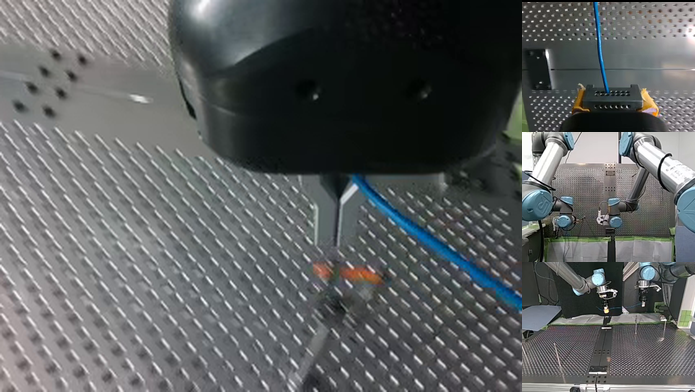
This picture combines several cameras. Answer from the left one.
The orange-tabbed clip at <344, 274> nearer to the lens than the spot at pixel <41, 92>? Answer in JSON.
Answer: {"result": true}
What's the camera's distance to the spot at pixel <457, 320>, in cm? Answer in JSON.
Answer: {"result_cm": 41.8}
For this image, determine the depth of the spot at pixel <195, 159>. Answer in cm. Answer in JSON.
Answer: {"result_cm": 50.6}
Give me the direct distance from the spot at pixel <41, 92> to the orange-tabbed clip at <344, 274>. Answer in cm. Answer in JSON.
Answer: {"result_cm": 36.8}
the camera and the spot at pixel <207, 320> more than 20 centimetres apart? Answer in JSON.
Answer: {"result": true}
